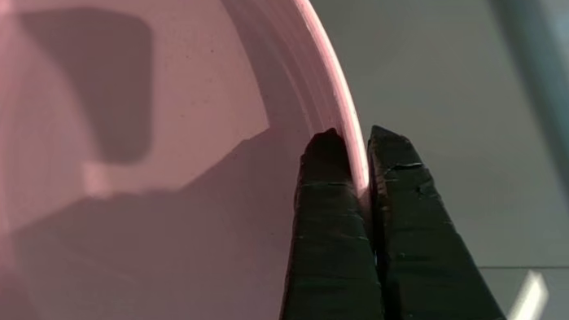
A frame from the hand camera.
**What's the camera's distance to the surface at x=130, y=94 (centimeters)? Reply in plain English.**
The distance between the lens and the surface at x=130, y=94 is 16.1 cm.

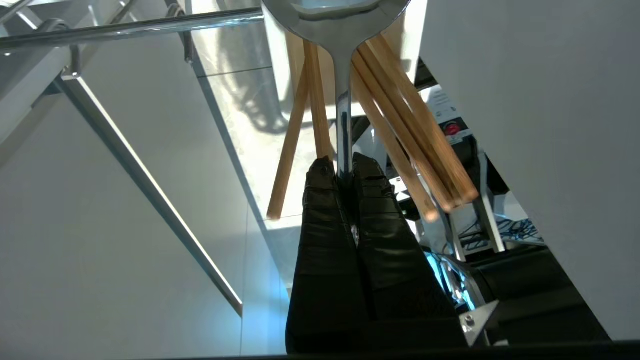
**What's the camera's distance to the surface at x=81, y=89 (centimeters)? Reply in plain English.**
The distance between the lens and the surface at x=81, y=89 is 32.3 cm.

